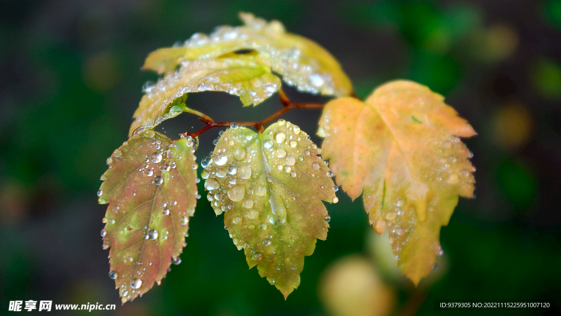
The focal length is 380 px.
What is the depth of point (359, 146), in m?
0.060
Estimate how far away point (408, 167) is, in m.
0.060
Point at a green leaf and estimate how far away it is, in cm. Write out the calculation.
Position in the image: (269, 51)
Opposite edges: (153, 51), (340, 67)
Apparent size = sqrt((340 - 153)^2 + (67 - 51)^2) = 188 px
Actual size: about 3.7 cm
Distance = focal length * actual size / apparent size = 380 * 3.7 / 188 = 7.5 cm
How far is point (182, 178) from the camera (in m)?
0.054
